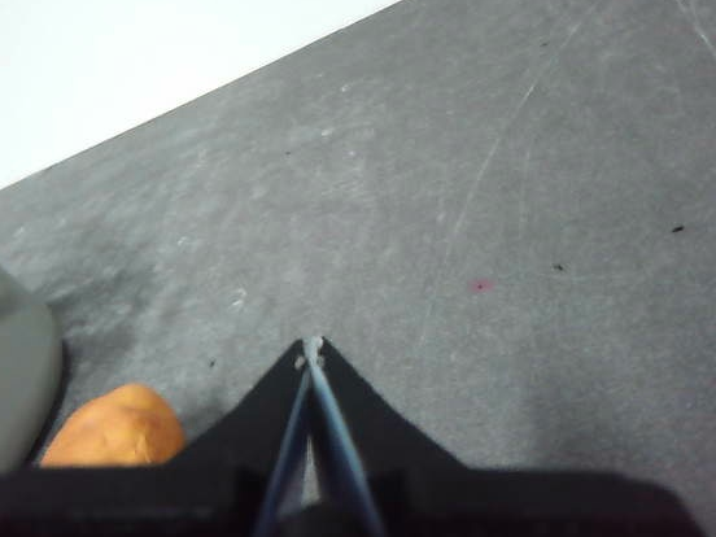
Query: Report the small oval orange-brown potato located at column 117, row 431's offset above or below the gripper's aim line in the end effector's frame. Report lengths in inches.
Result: down: 3.1
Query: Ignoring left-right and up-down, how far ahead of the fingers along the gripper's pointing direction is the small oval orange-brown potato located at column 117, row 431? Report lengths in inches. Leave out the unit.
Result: 2.7
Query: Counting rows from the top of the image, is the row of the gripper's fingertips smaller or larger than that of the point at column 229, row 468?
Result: Smaller.
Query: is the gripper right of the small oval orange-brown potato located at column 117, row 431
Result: Yes.
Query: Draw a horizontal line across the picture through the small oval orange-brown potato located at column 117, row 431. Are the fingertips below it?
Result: No.
